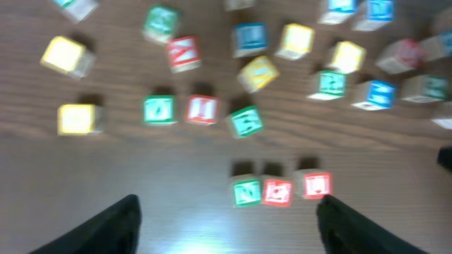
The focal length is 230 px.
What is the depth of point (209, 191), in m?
0.29
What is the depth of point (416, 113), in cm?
33.0
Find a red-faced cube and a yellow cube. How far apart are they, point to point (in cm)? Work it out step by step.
Red-faced cube: at (201, 115), depth ≈ 26.0 cm
Yellow cube: at (258, 74), depth ≈ 27.0 cm
Offset across the image ≈ 8.1 cm
Depth offset = 27.0 - 26.0 = 1.0 cm
Straight-line distance = √(offset across the image² + depth offset²) = √(8.1² + 1.0²) = 8.2 cm
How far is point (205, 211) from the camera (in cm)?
28.8
